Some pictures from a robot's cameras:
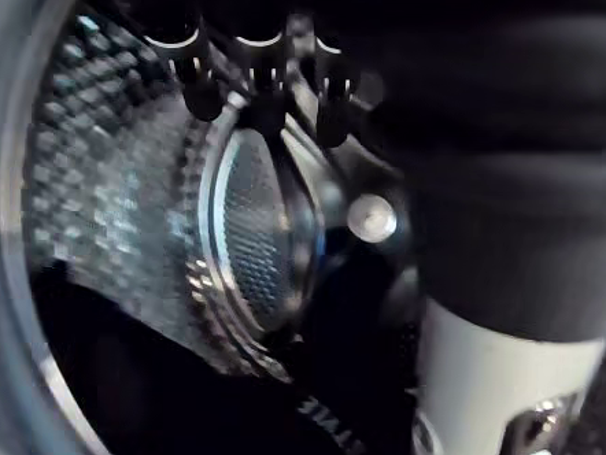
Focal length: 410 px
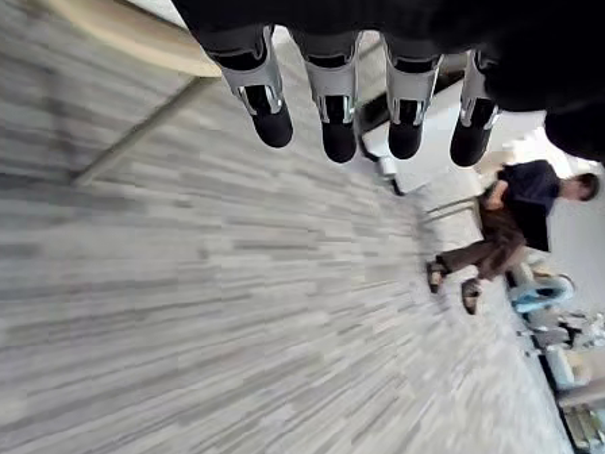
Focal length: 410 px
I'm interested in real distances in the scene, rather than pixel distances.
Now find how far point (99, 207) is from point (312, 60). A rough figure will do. About 87 cm.
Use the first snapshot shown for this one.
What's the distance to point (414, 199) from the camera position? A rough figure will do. About 8 cm.
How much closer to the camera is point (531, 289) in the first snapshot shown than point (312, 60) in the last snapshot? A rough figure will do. 7 cm.
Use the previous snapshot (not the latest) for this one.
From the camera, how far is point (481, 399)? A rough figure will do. About 9 cm.
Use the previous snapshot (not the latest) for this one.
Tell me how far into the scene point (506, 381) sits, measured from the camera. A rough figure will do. About 8 cm.
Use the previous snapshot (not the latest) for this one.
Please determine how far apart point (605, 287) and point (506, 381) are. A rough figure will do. About 3 cm.
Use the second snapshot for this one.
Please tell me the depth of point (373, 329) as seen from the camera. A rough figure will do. About 180 cm.
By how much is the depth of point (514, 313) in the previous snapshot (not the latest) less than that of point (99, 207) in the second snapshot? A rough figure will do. 83 cm.
